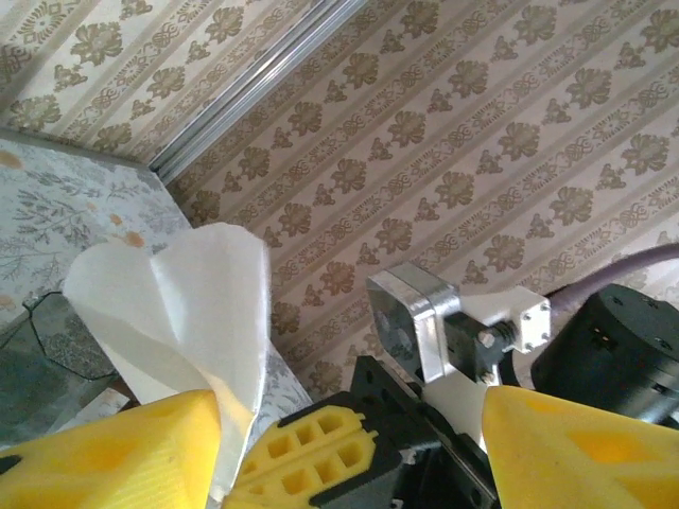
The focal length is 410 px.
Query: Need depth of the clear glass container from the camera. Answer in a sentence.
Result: Along the camera's viewing axis, the clear glass container is 28.5 centimeters out.
